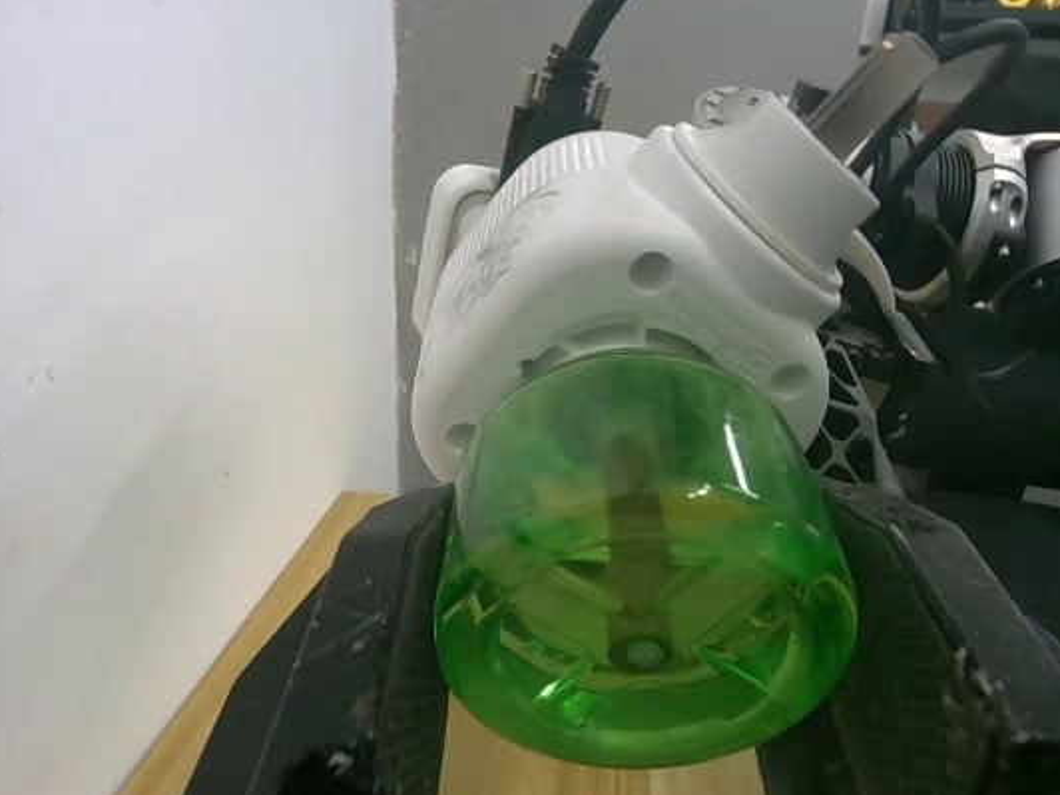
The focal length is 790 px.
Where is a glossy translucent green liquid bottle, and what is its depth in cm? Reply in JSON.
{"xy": [646, 608], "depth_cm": 7.7}
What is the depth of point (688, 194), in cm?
9.5
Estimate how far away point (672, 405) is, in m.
0.084
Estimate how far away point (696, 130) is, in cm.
10.2
